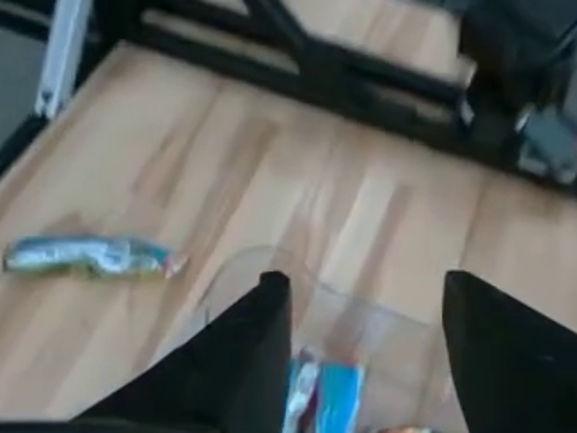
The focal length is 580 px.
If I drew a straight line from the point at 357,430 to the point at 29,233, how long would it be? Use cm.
My estimate is 28.9 cm.
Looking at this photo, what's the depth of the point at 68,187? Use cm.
Roughly 48.6 cm.
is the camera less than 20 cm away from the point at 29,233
no
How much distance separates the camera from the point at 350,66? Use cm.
Looks like 53.6 cm.
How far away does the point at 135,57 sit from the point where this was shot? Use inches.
The depth is 22.2 in.
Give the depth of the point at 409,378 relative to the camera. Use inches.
16.2 in from the camera.
